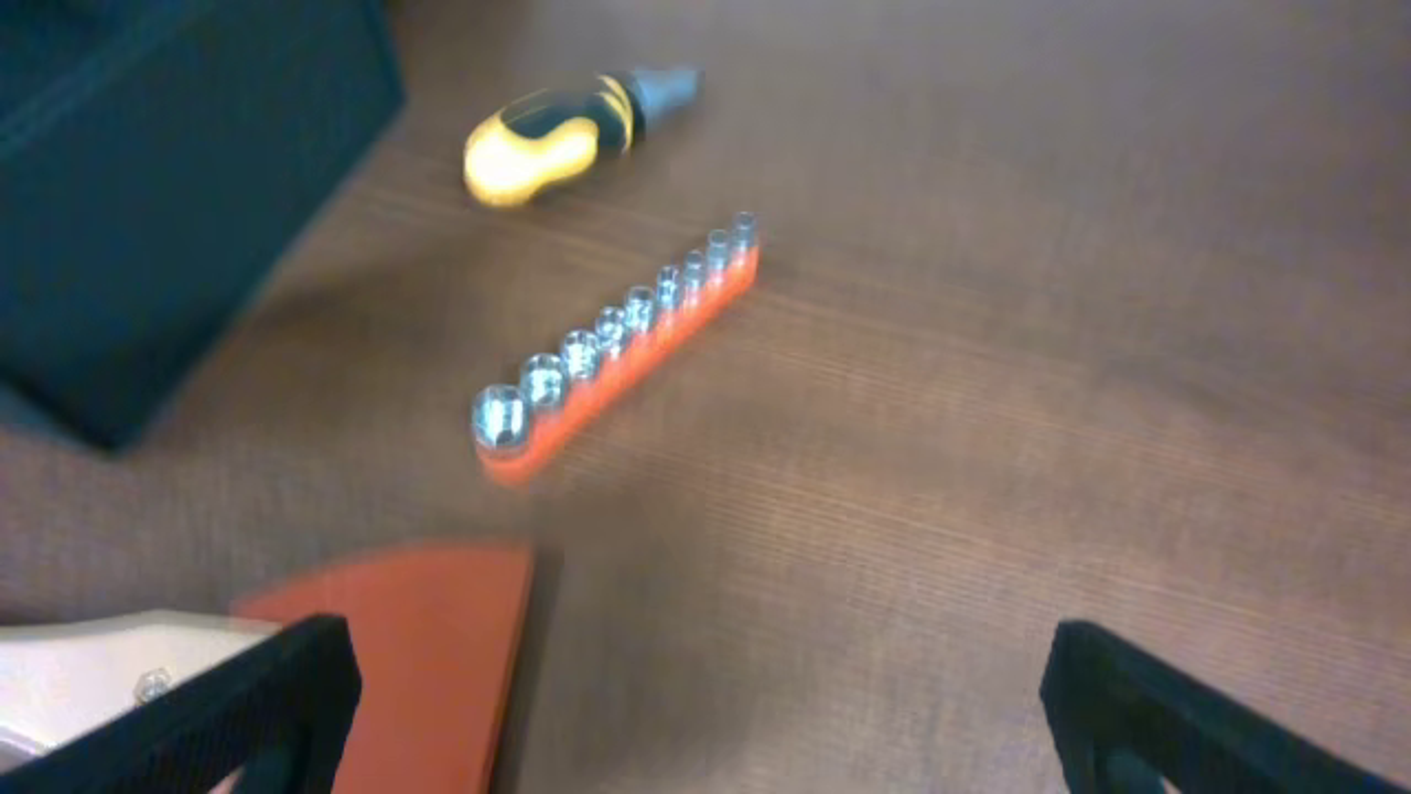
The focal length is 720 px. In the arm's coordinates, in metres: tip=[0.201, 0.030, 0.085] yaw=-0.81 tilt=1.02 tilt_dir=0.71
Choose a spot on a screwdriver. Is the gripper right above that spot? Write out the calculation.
Screwdriver: pixel (536, 144)
Spot straight below the gripper: (669, 754)
Error right in the picture: about -0.055 m
Error up in the picture: about 0.190 m
Picture right, in the arm's axes = (cos(yaw), sin(yaw)) = (cos(-0.81), sin(-0.81)) = (0.689, -0.724)
Picture up, in the arm's axes = (-sin(yaw), cos(yaw)) = (0.724, 0.689)
Move = error right * picture right + error up * picture up = -0.055 * (0.689, -0.724) + 0.190 * (0.724, 0.689) = (0.100, 0.171) m
New position = tip + move = (0.201, 0.030) + (0.100, 0.171) = (0.301, 0.201) m
Length of the move = sqrt(0.100^2 + 0.171^2) = 0.198 m
Lined up (within 0.02 m)? 0.198 >= 0.02, so no
